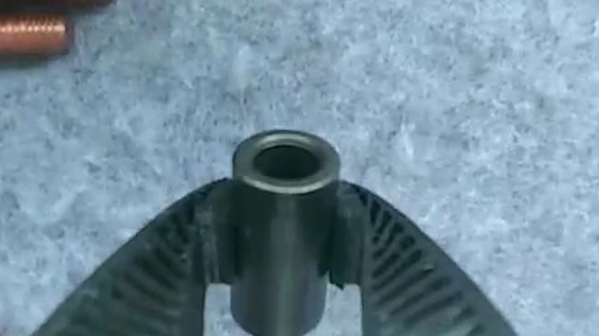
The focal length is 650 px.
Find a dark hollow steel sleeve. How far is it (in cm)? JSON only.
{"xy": [287, 205], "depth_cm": 10.6}
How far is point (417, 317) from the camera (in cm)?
9.2
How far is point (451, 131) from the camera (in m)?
0.16
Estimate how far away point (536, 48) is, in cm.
15.9
